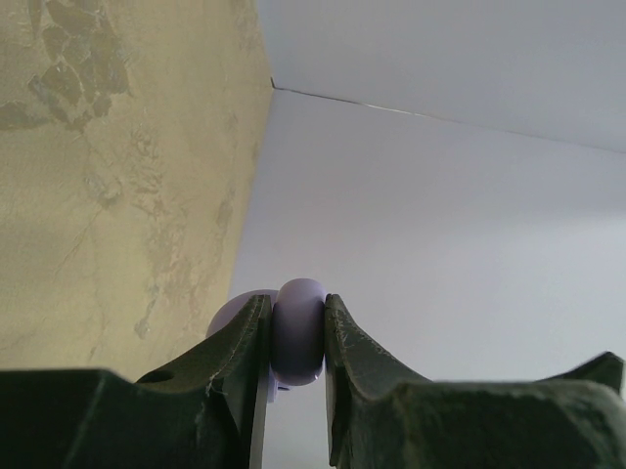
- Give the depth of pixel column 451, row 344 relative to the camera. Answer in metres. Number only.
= 0.766
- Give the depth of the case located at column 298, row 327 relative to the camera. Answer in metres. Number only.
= 0.134
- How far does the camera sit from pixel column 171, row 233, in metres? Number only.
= 0.412
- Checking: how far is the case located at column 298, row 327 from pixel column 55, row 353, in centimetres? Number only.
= 21.3
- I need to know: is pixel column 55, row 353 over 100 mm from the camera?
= Yes
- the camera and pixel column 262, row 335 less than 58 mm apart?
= No
